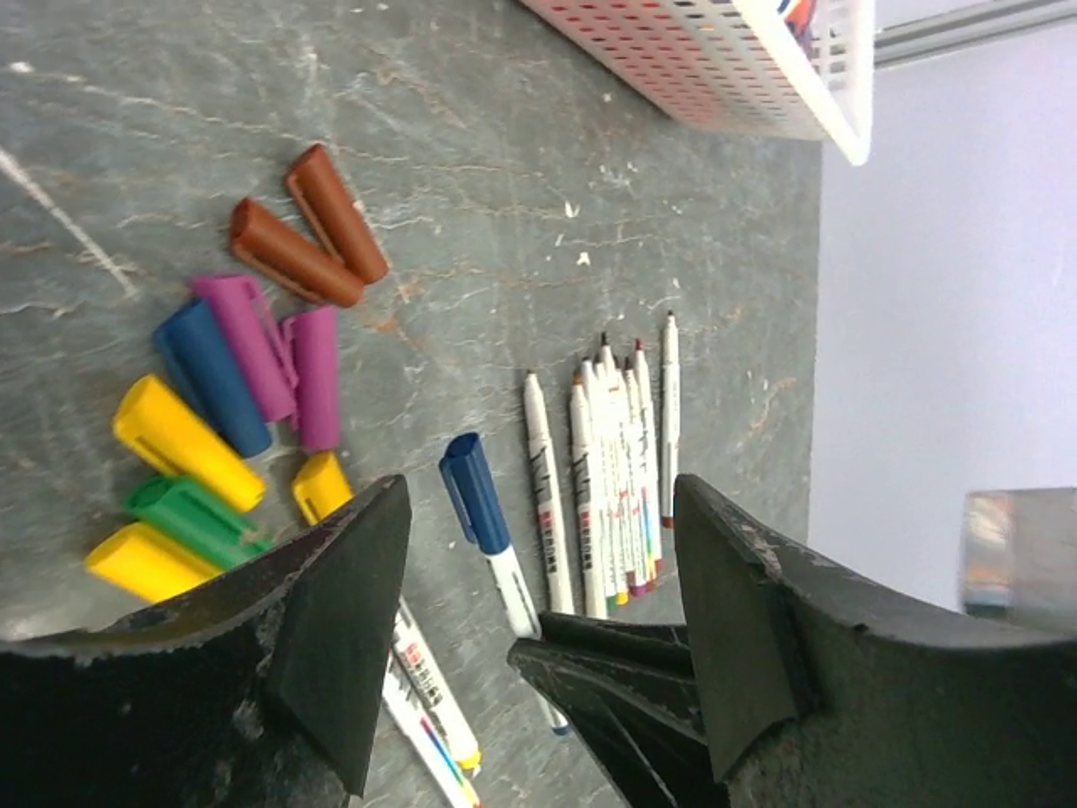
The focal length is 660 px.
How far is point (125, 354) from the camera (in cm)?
15.4
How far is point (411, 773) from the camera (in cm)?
23.4
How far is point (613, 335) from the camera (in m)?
0.350
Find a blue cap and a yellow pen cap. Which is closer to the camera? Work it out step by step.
Blue cap: at (465, 472), depth ~ 19.7 cm
Yellow pen cap: at (155, 425), depth ~ 15.0 cm
Compare the depths: 15.0 < 19.7
Closer: yellow pen cap
